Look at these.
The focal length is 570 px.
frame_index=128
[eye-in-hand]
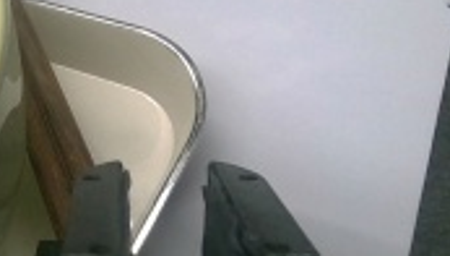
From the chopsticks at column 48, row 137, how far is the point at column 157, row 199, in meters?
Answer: 0.031 m
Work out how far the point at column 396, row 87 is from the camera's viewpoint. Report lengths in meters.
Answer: 0.171 m
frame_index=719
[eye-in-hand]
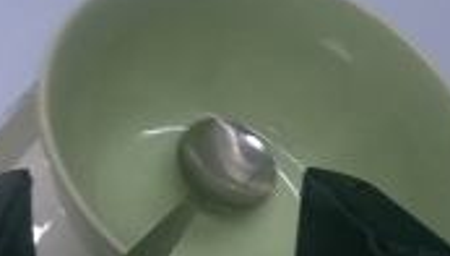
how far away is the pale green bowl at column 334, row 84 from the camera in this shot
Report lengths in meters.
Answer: 0.205 m
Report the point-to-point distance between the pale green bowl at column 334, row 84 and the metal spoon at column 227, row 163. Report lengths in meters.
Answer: 0.046 m
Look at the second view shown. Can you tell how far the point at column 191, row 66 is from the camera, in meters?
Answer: 0.202 m
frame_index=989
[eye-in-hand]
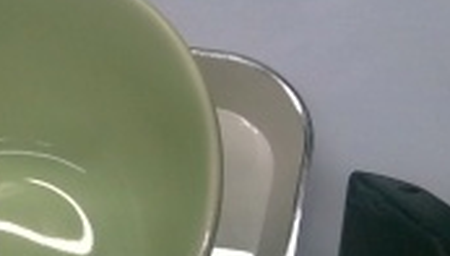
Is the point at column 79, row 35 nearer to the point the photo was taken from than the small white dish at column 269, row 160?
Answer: yes
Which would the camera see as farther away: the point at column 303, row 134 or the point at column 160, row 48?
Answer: the point at column 303, row 134
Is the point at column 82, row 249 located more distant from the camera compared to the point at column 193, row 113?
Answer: yes
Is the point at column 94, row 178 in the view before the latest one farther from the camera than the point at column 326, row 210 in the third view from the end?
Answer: yes
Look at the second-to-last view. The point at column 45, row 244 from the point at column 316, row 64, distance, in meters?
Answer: 0.111 m
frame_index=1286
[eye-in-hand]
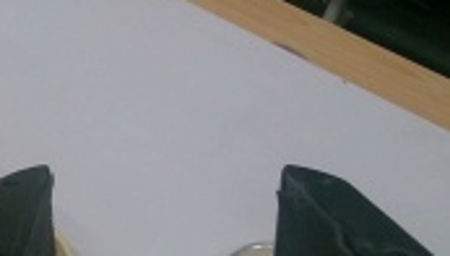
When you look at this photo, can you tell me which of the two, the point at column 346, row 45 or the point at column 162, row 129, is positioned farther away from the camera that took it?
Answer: the point at column 346, row 45
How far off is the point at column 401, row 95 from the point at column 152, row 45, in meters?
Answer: 0.189 m
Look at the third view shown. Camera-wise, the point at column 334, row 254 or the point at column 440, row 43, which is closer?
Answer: the point at column 334, row 254
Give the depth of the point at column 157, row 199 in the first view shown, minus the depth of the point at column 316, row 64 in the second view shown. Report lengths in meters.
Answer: -0.076 m
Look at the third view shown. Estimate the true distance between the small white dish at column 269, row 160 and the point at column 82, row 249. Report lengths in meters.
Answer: 0.062 m
